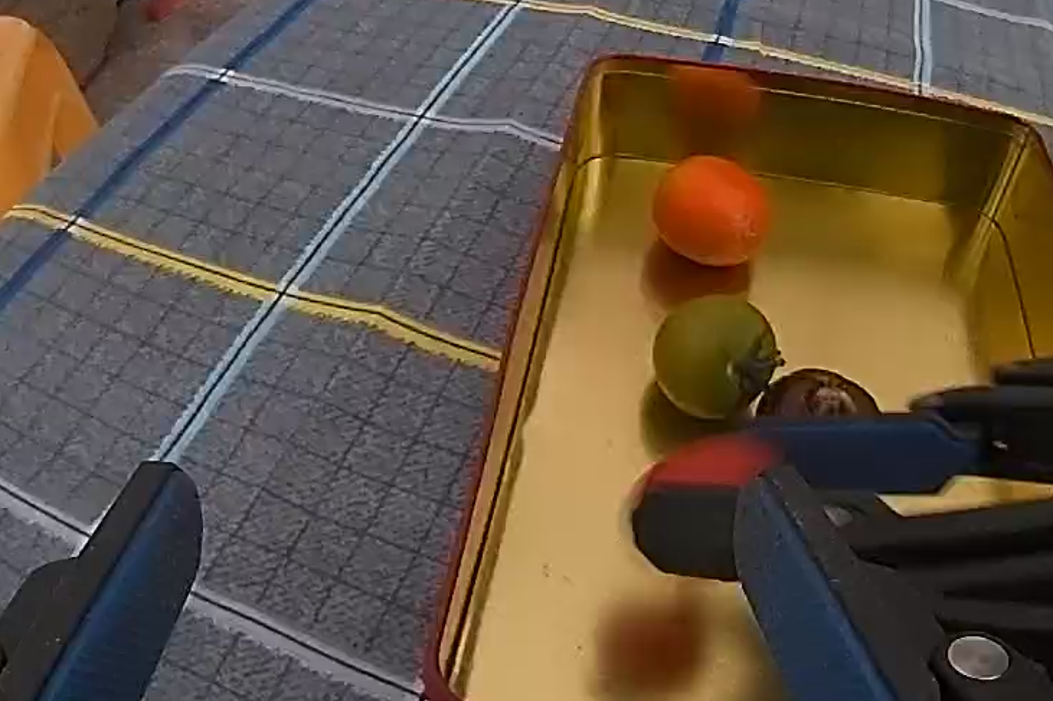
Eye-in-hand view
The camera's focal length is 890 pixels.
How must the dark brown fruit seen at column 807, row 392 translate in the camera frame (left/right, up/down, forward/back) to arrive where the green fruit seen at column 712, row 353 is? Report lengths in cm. 2.7 cm to the left; 1.1 cm up; 0.7 cm forward
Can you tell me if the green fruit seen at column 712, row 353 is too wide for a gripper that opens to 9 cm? no
